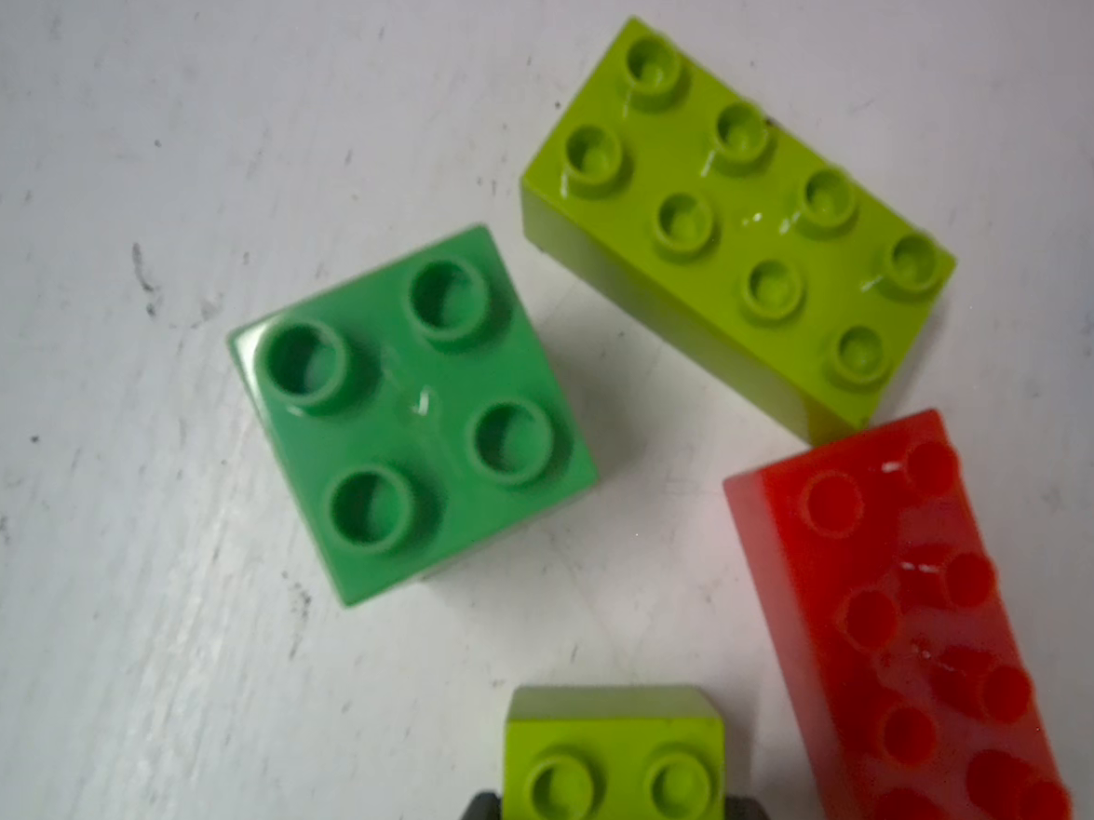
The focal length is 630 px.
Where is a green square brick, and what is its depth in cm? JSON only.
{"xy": [405, 394], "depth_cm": 7.0}
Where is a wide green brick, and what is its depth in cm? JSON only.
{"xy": [734, 238], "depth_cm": 9.7}
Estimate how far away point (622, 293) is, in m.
0.11
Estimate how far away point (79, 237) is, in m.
0.10
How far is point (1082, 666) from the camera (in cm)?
11.8
